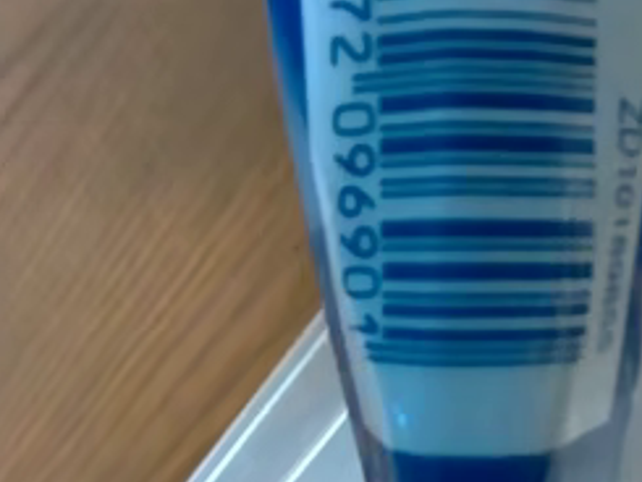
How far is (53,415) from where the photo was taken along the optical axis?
37.1cm

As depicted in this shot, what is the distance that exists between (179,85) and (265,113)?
0.043 m

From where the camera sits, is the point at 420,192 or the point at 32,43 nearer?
the point at 420,192

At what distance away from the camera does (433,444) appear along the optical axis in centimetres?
6.0

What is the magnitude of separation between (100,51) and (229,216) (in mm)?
97

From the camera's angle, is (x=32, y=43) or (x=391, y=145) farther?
(x=32, y=43)

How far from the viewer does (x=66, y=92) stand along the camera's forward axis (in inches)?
15.10

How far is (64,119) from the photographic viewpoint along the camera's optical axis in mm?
383

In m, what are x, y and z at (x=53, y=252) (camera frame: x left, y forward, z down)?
(0.106, 0.379, 0.006)

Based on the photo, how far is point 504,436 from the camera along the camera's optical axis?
0.192 ft

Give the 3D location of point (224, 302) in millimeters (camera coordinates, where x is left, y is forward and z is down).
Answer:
(34, 327, 23)

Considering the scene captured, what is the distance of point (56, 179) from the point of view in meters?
0.382

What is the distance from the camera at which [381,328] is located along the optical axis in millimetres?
61

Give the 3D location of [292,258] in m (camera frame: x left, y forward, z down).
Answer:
(0.009, 0.313, 0.006)

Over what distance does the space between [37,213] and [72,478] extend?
4.34 inches

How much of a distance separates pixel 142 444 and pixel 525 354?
0.999 feet

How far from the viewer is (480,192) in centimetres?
5.8

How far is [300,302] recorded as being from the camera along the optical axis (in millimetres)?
309

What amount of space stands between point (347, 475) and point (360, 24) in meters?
0.209
